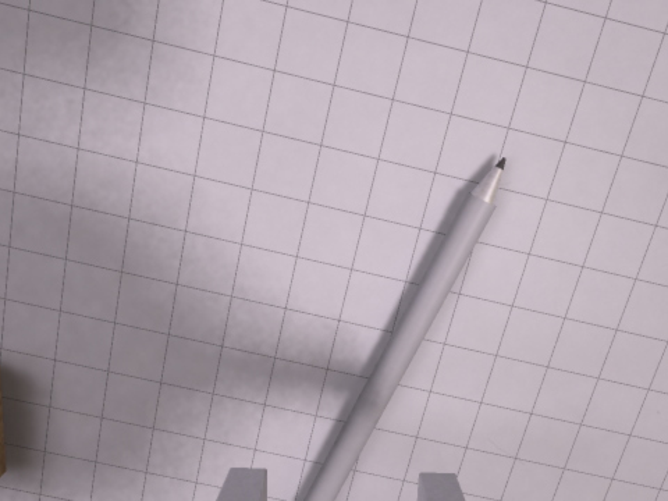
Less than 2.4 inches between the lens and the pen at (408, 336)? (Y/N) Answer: N.
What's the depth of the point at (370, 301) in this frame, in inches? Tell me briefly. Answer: It's roughly 5.5 inches from the lens.
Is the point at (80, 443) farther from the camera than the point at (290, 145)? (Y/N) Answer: Y.
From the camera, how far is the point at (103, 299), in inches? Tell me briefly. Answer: Its depth is about 5.6 inches.
